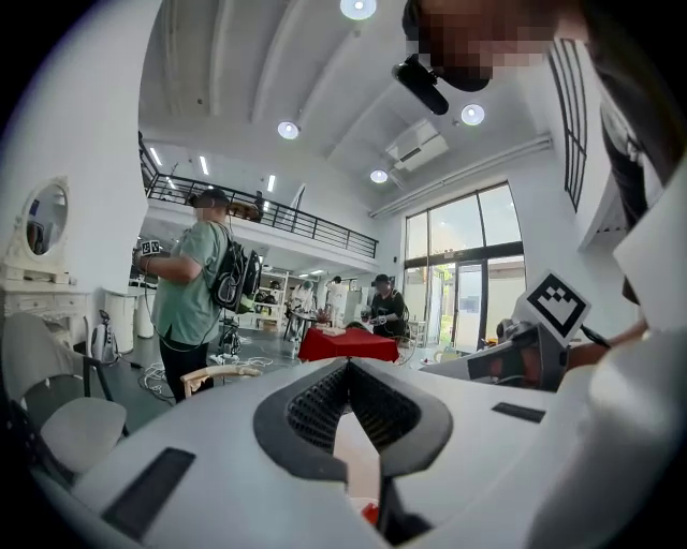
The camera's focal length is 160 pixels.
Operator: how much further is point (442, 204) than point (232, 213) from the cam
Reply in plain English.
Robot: About 0.64 m further away.
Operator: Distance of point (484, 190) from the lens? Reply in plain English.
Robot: Depth: 3.26 m.
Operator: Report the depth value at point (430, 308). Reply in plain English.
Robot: Maybe 4.27 m.
